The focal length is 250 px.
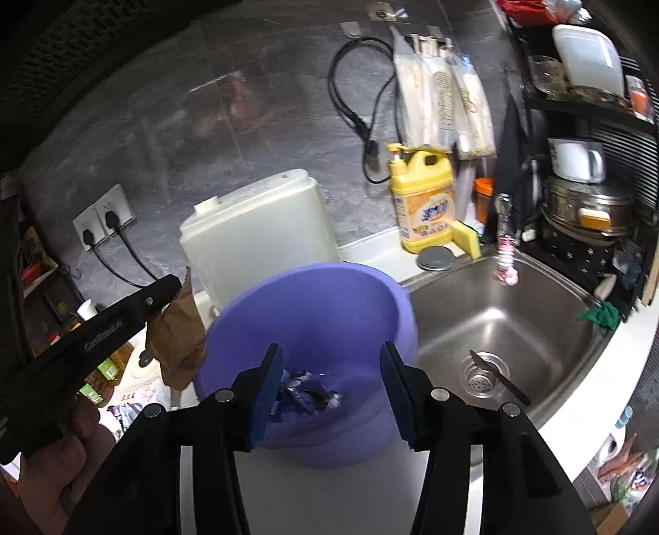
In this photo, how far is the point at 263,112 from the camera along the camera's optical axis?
394mm

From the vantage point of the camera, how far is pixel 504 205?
15.61 inches

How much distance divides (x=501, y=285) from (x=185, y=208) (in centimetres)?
69.6

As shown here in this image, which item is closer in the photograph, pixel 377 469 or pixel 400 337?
pixel 400 337

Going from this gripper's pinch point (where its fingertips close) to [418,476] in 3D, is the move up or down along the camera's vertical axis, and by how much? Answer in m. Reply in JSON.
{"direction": "down", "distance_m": 0.168}

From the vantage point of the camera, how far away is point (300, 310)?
0.981 feet

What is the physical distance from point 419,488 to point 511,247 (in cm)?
37.7

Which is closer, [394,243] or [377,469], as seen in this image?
[377,469]

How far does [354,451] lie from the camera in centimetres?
19.8

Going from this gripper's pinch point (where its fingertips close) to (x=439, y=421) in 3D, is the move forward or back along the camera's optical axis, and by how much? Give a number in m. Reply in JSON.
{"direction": "back", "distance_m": 0.064}

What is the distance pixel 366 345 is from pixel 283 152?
1.268 ft

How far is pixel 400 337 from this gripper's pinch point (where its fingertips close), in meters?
0.058

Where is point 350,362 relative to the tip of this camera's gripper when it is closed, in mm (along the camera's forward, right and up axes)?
(191, 26, -68)

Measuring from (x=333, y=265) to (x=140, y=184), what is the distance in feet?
1.456

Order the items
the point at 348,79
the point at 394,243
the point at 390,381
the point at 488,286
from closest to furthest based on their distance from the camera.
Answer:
the point at 390,381 < the point at 348,79 < the point at 488,286 < the point at 394,243

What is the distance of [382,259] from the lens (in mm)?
573

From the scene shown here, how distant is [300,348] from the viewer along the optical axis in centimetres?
32.0

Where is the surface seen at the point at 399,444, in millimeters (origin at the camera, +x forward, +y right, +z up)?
(238, 79, -184)

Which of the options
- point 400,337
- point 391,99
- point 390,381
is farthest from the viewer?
point 391,99

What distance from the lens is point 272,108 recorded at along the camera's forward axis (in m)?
0.394

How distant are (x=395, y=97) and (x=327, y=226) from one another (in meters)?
0.370

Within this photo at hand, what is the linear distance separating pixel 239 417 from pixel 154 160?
522 mm

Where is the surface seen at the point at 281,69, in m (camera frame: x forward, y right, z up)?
(0.355, -0.094, 0.413)

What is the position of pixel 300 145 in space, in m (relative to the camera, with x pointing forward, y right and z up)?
(0.445, -0.057, 0.270)

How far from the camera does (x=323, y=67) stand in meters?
0.369

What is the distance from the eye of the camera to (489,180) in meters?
0.531

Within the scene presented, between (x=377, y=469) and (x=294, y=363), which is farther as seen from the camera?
(x=294, y=363)
